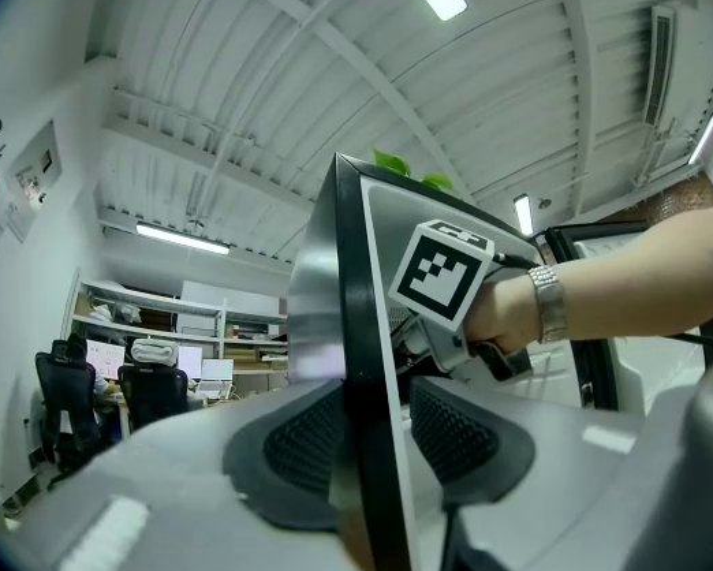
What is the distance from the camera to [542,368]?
280 millimetres

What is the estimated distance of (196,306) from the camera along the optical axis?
103.36 inches

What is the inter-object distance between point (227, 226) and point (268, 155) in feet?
4.713

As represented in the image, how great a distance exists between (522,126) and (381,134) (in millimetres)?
1530

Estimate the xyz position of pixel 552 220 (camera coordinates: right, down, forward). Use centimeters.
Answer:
(370.2, -120.9, 284.0)

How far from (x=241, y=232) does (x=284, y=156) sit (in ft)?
5.142

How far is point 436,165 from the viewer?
2.019 metres

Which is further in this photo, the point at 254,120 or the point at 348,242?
the point at 254,120

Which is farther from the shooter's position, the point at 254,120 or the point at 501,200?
the point at 501,200

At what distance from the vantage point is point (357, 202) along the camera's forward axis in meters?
0.151

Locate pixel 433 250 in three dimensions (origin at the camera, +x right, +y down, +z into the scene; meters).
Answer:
(0.059, -0.026, 0.149)

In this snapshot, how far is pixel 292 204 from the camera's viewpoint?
2.286 meters

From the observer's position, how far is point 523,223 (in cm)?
234.9

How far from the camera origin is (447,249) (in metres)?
0.144

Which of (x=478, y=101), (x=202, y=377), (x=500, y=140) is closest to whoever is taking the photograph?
(x=478, y=101)

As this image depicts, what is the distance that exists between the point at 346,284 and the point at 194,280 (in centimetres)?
437.7

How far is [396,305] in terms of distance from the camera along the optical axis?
0.390m

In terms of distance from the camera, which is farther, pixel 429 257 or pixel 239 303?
pixel 239 303

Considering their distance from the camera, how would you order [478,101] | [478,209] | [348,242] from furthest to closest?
[478,101], [478,209], [348,242]

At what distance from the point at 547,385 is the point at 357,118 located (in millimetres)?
2115

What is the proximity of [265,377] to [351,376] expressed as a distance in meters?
3.742

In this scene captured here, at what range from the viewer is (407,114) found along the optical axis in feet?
4.300

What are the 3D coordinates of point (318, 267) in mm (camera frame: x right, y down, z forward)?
(-30, -14, 164)
